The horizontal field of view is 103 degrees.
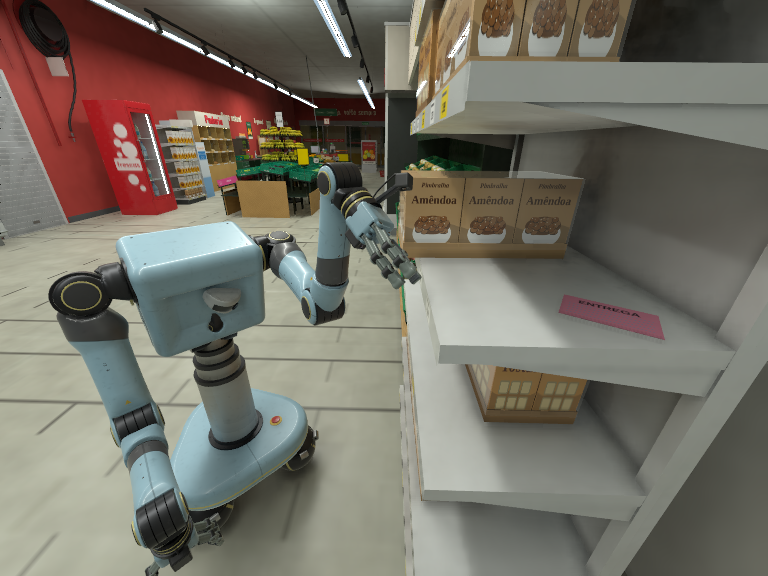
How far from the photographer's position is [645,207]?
1.815 feet

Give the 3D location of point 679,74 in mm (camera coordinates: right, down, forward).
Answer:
(258, -187, 266)

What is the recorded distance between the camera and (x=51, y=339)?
2.172 metres

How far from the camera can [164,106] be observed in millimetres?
7362

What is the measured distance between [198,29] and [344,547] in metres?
9.652

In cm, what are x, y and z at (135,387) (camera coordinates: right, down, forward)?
(-59.9, 24.0, 73.6)

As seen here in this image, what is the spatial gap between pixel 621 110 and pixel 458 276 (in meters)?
0.355

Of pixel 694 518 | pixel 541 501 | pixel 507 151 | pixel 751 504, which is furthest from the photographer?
pixel 507 151

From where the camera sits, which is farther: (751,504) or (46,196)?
(46,196)

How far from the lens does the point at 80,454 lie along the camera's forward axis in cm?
137.9

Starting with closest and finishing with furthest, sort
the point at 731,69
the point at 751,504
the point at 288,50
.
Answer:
the point at 731,69 → the point at 751,504 → the point at 288,50

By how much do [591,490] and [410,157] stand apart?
170.03 inches

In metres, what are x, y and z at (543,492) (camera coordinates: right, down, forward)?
(0.272, 0.348, 0.519)

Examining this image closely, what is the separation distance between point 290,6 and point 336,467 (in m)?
7.472

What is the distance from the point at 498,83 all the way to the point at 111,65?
8.890 m

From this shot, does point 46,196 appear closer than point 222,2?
Yes

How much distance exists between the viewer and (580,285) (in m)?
0.567

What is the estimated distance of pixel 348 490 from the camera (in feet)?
4.096

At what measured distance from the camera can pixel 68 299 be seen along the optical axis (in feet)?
2.125

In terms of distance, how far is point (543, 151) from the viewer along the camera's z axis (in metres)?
0.928

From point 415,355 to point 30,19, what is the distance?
7.672m

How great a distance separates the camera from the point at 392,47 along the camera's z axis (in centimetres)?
354.1

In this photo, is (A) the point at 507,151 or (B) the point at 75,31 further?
(B) the point at 75,31
